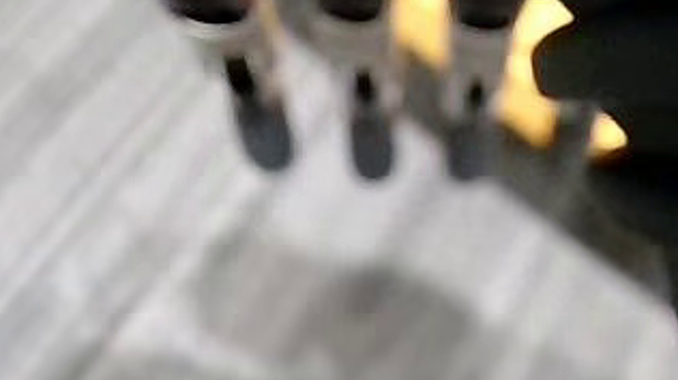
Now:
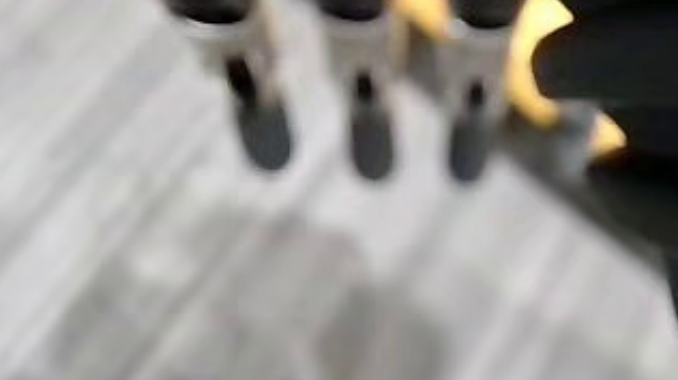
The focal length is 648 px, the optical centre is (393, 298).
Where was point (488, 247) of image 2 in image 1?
[456, 262]
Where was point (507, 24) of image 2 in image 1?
on the gripper
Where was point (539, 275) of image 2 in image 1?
[513, 291]
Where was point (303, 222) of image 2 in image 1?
[252, 239]
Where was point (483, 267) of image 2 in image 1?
[452, 283]
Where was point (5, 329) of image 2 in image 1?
out of view
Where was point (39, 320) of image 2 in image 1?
out of view
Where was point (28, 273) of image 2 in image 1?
out of view
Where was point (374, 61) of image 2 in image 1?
on the gripper
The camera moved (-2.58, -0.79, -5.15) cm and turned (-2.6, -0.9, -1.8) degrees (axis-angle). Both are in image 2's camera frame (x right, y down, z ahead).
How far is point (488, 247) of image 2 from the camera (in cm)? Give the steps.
In image 1: (456, 262)
Lens distortion: small
Without the rotation = (456, 262) rotated by (2.6, 0.9, 1.8) degrees = (468, 234)
Disparity in x = 468 − 488 = -20 px
Pixels from centre = 468 − 393 = 75 px
Depth = (focal length × move right − pixels from centre × move ahead) ÷ disparity = (648 × (-2.58) − 75 × (-5.15)) ÷ (-20) = (-1671.84 − (-386.25)) ÷ (-20) = -1285.59 ÷ (-20) = 64.3 cm
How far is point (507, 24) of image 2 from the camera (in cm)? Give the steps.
In image 1: it moves with the camera, so can't triangulate
Depth ≈ 13.0 cm
